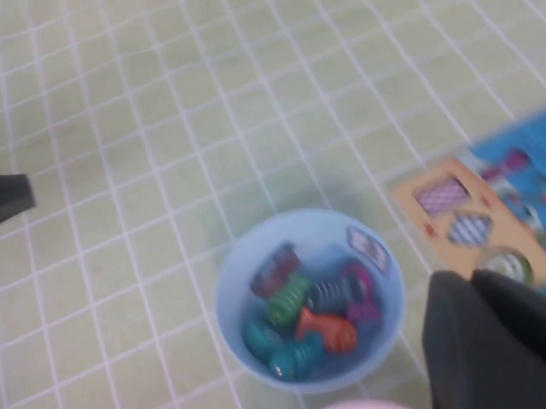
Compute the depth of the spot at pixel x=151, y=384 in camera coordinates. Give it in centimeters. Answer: 37.5
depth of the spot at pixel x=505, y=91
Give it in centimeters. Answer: 43.7
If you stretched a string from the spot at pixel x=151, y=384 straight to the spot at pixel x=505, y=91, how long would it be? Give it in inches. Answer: 14.5
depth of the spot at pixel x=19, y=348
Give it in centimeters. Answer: 40.8
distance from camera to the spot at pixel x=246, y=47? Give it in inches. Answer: 20.4
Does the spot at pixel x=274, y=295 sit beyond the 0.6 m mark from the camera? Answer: No
